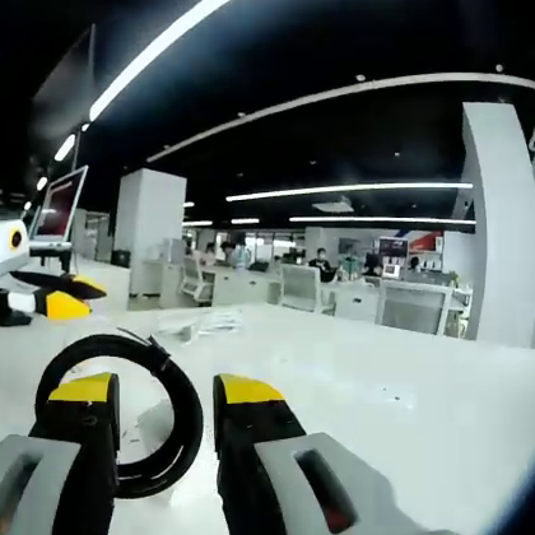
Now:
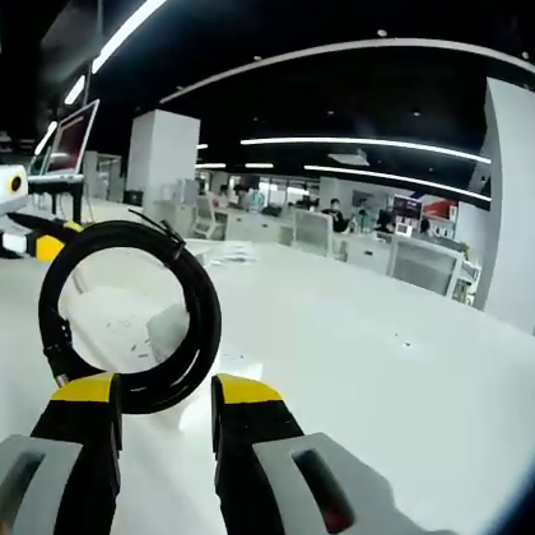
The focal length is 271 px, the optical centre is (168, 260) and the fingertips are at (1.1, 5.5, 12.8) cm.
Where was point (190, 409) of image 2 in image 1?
[180, 490]
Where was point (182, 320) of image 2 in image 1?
[169, 416]
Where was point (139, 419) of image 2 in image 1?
[132, 503]
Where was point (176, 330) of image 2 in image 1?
[164, 425]
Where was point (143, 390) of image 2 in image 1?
[135, 478]
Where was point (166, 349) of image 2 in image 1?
[155, 441]
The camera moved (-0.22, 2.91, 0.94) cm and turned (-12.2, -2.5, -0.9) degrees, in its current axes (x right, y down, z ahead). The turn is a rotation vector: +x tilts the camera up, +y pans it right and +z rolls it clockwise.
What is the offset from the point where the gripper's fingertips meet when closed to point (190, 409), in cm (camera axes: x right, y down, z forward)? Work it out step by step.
Match in image 1: (180, 490)
Lens distortion: too large to triangulate
Estimated depth ≈ 18.3 cm
Right of the camera ≈ 1.7 cm
Down from the camera ≈ 11.3 cm
Offset = (right, down, depth) − fingertips = (1.7, 11.3, 18.3) − (1.1, 5.5, 12.8) = (0.6, 5.8, 5.5) cm
Would the fingertips close on that exact spot? no
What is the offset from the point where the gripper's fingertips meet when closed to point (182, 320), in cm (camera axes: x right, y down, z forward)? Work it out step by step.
Match in image 1: (169, 416)
Lens distortion: too large to triangulate
Estimated depth ≈ 15.6 cm
Right of the camera = (x − centre x) × depth ÷ focal length = (182 − 168) × 15.6 ÷ 271 = 0.8 cm
Down from the camera = (y − centre y) × depth ÷ focal length = (320 − 260) × 15.6 ÷ 271 = 3.5 cm
Offset = (right, down, depth) − fingertips = (0.8, 3.5, 15.6) − (1.1, 5.5, 12.8) = (-0.3, -2.0, 2.8) cm
Would the fingertips close on that exact spot? no
